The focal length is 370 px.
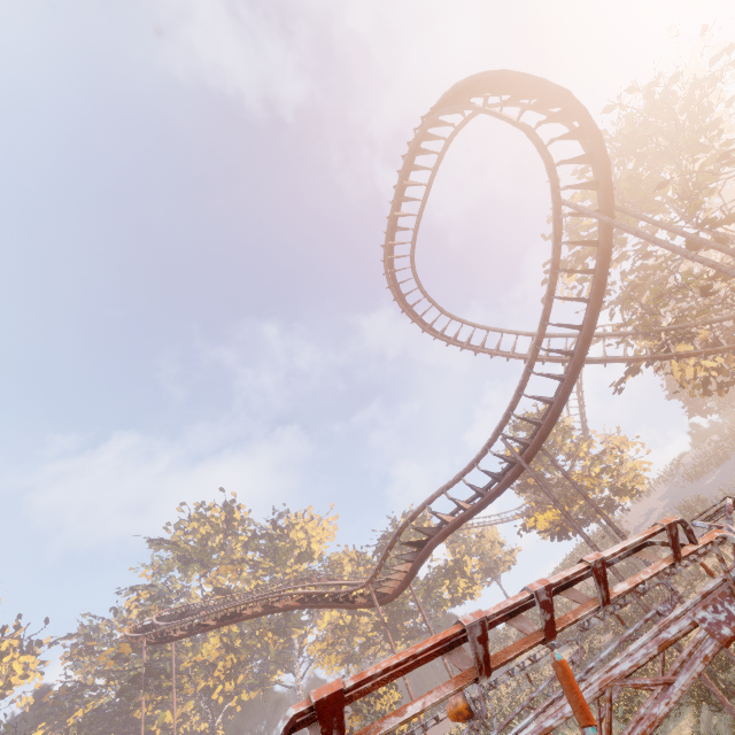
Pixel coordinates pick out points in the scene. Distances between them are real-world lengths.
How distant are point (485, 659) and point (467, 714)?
8164mm

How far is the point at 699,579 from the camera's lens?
24.7m

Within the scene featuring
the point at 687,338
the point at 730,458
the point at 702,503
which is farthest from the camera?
the point at 730,458

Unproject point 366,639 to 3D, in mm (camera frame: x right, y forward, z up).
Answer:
(-76, 48938, -36168)

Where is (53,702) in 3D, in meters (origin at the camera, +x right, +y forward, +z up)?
(-45.08, 52.75, -48.05)

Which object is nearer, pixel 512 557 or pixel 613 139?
pixel 613 139

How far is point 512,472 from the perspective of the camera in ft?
44.1

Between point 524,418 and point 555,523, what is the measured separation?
2107 centimetres

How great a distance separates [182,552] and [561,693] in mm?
67250

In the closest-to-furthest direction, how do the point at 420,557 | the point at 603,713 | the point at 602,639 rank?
the point at 603,713, the point at 420,557, the point at 602,639

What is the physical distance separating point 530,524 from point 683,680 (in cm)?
3137

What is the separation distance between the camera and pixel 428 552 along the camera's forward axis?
587 inches

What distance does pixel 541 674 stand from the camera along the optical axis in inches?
1212

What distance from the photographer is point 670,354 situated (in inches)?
646

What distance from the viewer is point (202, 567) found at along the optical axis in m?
53.7

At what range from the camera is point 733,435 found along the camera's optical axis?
48000mm

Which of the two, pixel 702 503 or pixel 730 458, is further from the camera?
pixel 730 458

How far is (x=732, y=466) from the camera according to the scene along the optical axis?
40.3m

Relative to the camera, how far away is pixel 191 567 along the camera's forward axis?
5481 cm

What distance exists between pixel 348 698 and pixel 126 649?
200 ft

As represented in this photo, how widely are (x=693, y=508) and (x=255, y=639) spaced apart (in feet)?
173

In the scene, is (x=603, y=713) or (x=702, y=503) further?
(x=702, y=503)

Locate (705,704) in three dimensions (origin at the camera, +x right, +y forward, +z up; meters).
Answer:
(11.33, 12.31, -11.29)
